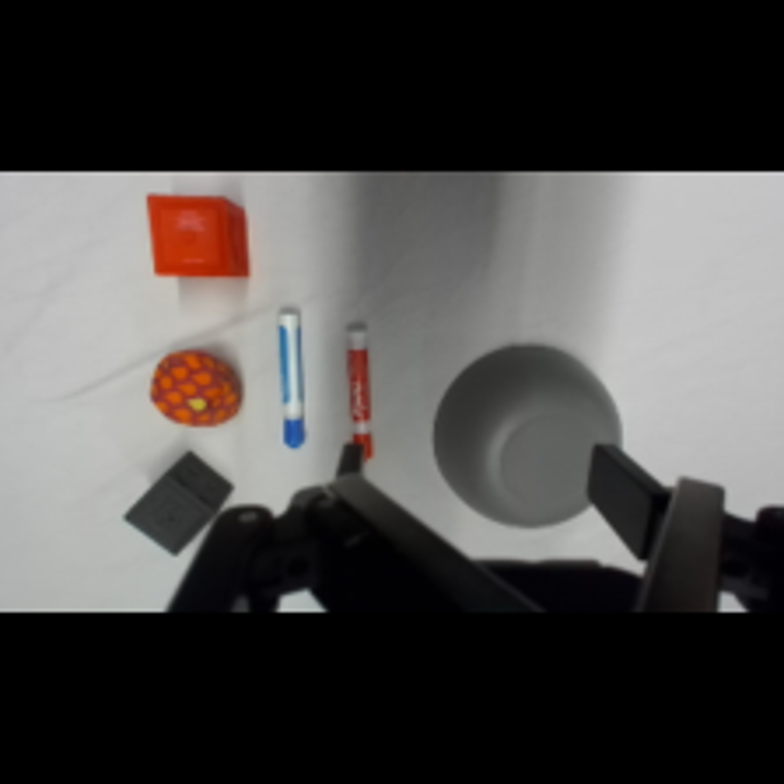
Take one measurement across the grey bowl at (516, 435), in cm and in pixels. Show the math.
True size ~ 16.1 cm
Edge pixels: (483, 513), (566, 355)
Apparent size = sqrt((566 - 483)**2 + (513 - 355)**2) = 178 px
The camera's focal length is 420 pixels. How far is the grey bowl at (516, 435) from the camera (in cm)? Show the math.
Distance from the camera = focal length * true size / apparent size = 420 * 16.1 / 178 = 38.0 cm
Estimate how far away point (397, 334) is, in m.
0.385
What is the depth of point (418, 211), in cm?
36.2
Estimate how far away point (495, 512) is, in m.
0.373
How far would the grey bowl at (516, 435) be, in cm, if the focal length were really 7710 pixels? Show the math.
Distance from the camera = focal length * true size / apparent size = 7710 * 16.1 / 178 = 697.4 cm
